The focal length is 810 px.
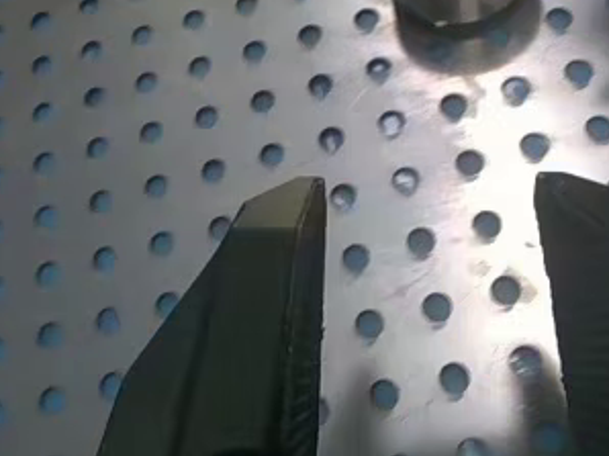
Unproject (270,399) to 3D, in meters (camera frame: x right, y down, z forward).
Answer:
(-0.003, 0.014, 0.069)

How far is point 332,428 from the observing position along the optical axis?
0.169 meters

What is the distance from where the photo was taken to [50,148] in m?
0.212

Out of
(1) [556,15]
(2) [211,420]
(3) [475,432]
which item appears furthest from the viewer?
(1) [556,15]

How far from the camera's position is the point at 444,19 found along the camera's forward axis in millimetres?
185

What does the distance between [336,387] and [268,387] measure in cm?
10.4

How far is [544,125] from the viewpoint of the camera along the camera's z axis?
176mm

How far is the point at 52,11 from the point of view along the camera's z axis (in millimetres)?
227

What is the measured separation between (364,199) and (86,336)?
0.237ft

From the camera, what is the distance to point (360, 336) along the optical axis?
0.570 feet

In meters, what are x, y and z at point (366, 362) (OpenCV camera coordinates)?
(0.013, 0.028, 0.171)

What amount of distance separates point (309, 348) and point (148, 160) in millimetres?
123

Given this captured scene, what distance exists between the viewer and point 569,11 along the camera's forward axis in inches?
7.19

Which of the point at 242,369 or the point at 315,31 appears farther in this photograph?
the point at 315,31

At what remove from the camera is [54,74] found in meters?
0.219

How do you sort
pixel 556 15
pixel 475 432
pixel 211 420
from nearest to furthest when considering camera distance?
pixel 211 420
pixel 475 432
pixel 556 15

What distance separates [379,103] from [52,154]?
87mm

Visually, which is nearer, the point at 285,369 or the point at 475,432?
the point at 285,369

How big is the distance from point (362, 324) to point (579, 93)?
7.1cm

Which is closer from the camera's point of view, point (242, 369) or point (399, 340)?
point (242, 369)

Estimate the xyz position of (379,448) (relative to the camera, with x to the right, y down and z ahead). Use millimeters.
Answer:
(15, 44, 165)

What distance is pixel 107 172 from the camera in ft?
0.672

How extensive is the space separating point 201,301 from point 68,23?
0.551 ft
